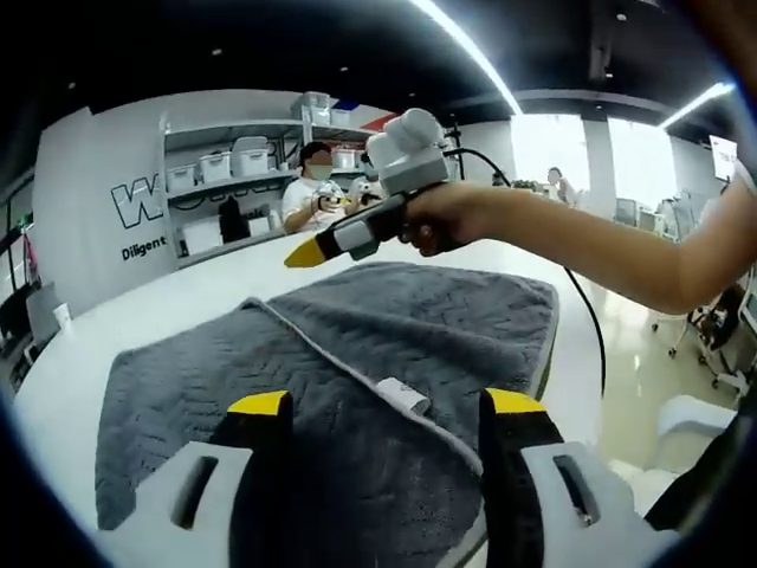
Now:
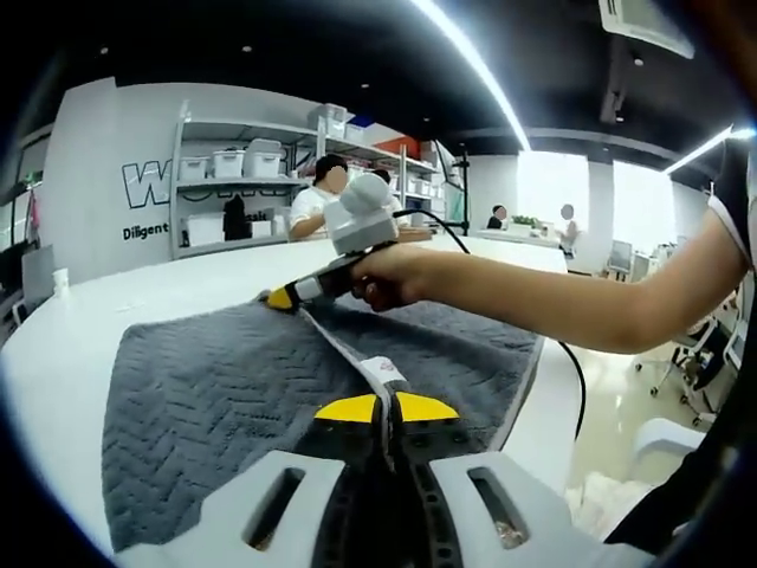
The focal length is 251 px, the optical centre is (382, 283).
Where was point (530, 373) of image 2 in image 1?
[542, 373]
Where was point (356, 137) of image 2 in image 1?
[342, 121]
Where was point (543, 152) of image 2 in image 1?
[535, 114]
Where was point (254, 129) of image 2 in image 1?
[237, 129]
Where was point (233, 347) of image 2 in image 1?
[206, 366]
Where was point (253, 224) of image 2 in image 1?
[250, 222]
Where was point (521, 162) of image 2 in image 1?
[513, 127]
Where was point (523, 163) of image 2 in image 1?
[516, 128]
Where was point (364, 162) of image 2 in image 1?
[354, 145]
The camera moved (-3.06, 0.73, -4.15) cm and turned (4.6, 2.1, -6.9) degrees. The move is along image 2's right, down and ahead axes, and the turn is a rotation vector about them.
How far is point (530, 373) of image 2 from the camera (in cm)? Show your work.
Same point in image 1: (542, 373)
Lens distortion: too large to triangulate
Depth by eye ≈ 17.3 cm
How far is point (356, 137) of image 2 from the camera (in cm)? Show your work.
Same point in image 1: (342, 121)
Lens distortion: too large to triangulate
Depth by eye ≈ 295.2 cm
